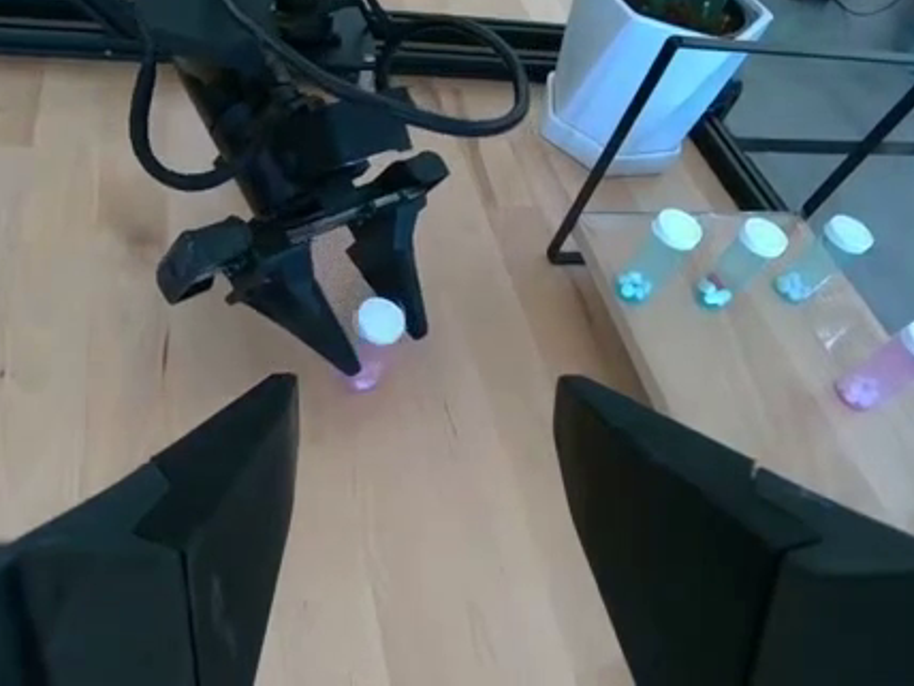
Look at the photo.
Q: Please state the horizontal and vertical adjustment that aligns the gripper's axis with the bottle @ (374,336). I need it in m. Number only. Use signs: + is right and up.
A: [-0.001, -0.097]
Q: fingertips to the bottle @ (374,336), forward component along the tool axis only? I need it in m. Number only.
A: 0.244
